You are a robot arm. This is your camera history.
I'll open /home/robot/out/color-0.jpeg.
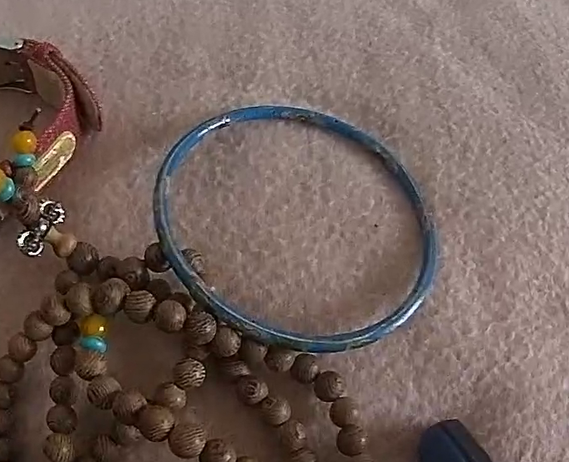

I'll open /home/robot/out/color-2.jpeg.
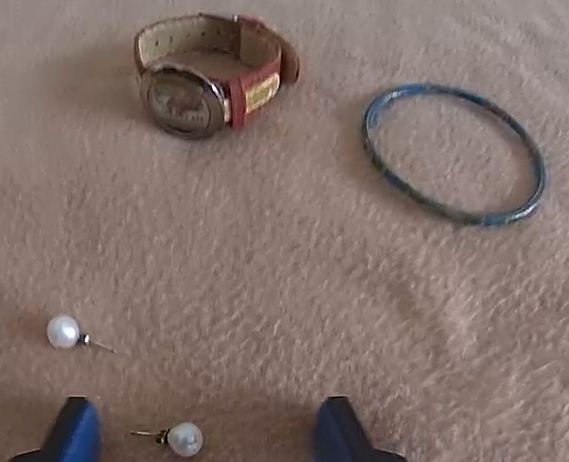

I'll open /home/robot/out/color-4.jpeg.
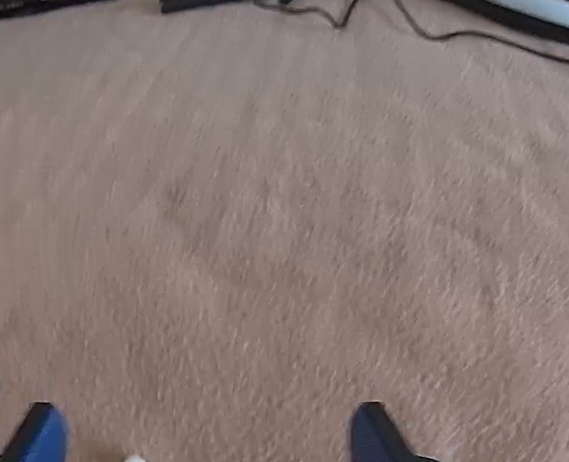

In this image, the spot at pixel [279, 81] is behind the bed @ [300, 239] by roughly 8.9cm.
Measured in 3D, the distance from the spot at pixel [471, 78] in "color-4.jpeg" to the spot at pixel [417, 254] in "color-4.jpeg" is 16.5cm.
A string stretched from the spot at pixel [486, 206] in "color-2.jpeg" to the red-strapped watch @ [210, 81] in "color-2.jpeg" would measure 9.9cm.
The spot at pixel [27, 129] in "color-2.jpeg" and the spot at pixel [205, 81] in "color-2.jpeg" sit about 7.5cm from each other.
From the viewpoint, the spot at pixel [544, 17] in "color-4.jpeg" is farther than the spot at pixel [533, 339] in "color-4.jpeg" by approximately 16.0cm.
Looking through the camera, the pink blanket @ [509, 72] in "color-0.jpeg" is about 16.4cm away.
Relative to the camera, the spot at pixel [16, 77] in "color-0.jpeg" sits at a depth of 13.6cm.
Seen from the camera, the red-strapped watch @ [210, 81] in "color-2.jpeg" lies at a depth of 16.4cm.
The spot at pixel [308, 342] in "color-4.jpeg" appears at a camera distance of 19.3cm.
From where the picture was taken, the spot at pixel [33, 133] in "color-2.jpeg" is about 17.7cm away.
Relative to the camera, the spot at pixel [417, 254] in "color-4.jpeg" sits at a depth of 22.0cm.
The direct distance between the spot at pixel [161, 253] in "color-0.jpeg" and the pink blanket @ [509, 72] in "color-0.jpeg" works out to 13.5cm.
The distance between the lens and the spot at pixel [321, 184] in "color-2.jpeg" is 16.3cm.
